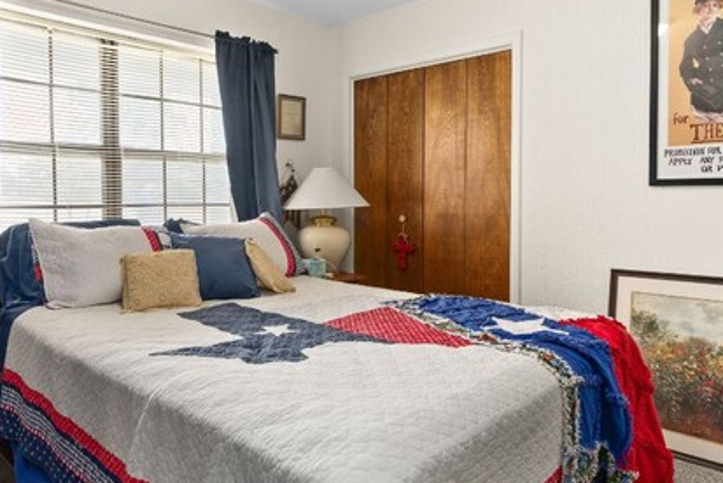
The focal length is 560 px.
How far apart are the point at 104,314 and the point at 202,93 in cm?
179

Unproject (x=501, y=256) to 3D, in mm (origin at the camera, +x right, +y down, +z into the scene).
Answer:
(840, 84, 3460)

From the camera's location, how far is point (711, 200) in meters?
2.74

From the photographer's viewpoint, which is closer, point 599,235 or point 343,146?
point 599,235

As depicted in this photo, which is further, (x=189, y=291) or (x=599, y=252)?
(x=599, y=252)

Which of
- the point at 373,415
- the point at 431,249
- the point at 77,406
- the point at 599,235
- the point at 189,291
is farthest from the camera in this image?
the point at 431,249

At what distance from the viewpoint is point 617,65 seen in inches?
116

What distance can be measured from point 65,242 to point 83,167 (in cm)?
73

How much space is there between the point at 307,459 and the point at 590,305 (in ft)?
8.08

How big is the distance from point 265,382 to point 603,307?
2.27 metres

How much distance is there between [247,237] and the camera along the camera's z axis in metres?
2.98

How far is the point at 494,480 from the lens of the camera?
1.29m

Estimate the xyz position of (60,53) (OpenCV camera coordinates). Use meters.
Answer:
(-1.61, -1.00, 2.80)

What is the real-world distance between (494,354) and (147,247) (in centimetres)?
169

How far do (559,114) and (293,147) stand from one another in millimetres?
1826

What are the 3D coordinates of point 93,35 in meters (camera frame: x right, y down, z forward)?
(-1.48, -1.14, 2.91)

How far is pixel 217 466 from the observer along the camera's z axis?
1170mm

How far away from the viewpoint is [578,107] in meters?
3.10

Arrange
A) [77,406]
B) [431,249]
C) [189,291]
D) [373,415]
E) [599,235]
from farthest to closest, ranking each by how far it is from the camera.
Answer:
1. [431,249]
2. [599,235]
3. [189,291]
4. [77,406]
5. [373,415]

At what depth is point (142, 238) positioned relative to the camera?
102 inches

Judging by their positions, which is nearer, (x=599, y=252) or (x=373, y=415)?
(x=373, y=415)

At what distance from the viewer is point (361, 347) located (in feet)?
5.75

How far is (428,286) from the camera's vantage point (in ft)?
12.6
